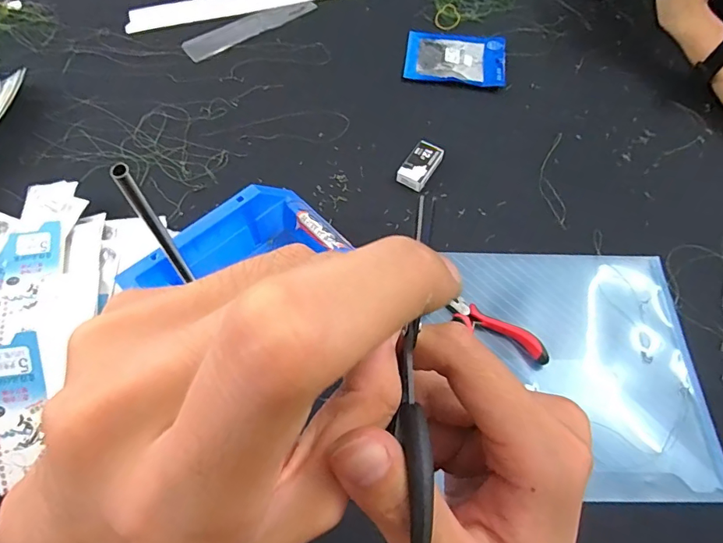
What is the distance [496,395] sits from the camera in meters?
0.15

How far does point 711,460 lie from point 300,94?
1.942ft

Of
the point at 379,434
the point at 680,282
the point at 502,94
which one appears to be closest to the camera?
the point at 379,434

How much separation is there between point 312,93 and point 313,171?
13.1 centimetres

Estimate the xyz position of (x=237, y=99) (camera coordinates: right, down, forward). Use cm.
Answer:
(-16.2, -22.4, 60.9)

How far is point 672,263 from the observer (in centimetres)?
51.2

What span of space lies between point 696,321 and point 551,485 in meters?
0.45

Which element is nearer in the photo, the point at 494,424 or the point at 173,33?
the point at 494,424

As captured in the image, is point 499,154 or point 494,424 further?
point 499,154

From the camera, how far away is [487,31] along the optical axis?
2.283 ft

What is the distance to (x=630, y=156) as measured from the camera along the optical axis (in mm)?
588

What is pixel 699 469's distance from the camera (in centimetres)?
40.4

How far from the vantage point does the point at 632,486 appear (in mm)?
406

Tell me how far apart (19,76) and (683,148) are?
0.85m

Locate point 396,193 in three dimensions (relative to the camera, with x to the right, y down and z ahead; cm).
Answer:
(4.0, -9.1, 54.4)

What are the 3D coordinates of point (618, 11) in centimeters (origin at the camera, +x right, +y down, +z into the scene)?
(40.7, -41.1, 73.7)

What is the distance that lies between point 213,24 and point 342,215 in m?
0.39

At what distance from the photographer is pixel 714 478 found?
40.1cm

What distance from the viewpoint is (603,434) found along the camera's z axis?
0.42 meters

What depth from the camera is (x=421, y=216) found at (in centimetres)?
52.9

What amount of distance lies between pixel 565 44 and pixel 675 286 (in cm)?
40.1

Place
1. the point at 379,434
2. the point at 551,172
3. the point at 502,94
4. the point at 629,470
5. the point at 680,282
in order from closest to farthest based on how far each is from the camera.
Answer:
1. the point at 379,434
2. the point at 629,470
3. the point at 680,282
4. the point at 551,172
5. the point at 502,94

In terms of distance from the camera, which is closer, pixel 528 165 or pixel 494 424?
pixel 494 424
